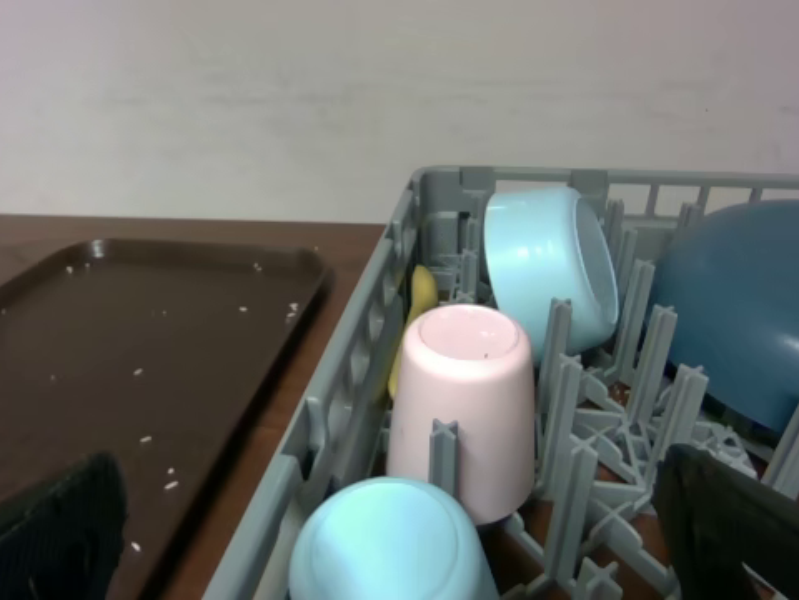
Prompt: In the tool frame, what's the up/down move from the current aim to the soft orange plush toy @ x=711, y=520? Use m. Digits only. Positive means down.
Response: not found

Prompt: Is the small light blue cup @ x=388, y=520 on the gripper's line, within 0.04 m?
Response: no

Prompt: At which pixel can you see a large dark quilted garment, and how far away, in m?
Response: large dark quilted garment not visible

